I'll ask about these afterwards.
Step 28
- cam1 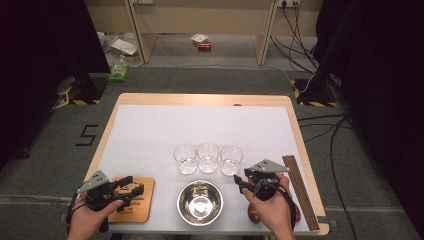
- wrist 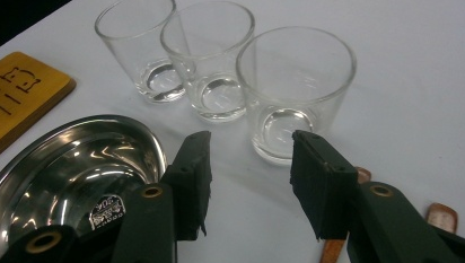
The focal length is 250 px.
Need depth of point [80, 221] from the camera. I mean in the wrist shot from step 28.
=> 19.8cm.
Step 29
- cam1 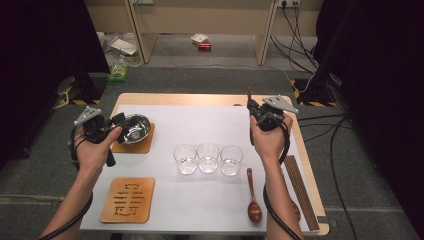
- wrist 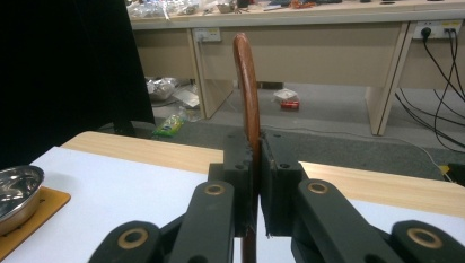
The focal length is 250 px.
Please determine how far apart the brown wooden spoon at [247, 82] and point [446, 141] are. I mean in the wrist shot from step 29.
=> 187.6cm.
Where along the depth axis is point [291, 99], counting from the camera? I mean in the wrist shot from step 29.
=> 202.7cm.
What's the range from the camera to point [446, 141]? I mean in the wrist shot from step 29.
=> 146.3cm.
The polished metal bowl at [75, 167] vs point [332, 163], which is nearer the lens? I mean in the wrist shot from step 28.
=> Point [332, 163].
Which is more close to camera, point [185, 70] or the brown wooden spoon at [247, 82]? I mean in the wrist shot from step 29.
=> The brown wooden spoon at [247, 82].
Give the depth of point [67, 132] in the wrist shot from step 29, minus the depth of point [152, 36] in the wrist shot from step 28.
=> 116.9cm.
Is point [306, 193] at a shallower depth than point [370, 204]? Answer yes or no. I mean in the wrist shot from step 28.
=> No.
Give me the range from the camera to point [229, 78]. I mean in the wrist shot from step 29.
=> 172.0cm.
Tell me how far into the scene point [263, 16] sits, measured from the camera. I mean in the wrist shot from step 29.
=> 138.3cm.
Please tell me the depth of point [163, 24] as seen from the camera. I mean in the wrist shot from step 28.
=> 19.7cm.
